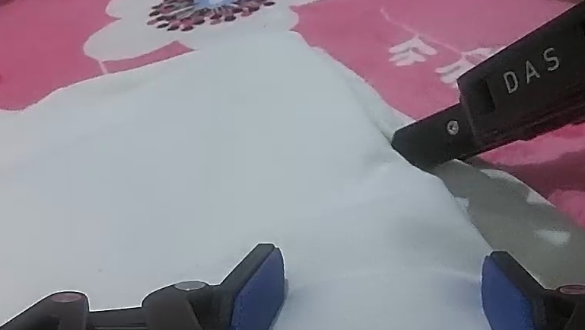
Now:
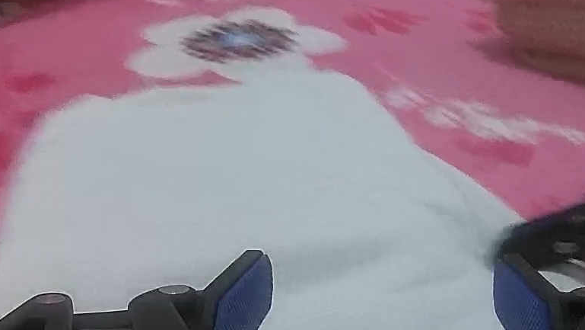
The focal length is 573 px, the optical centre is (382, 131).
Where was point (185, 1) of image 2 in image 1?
out of view
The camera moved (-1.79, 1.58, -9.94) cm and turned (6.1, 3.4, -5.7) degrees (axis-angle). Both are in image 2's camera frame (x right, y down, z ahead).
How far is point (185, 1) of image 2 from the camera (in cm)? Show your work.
In image 1: out of view, so can't triangulate
Depth by eye ≈ 72.6 cm
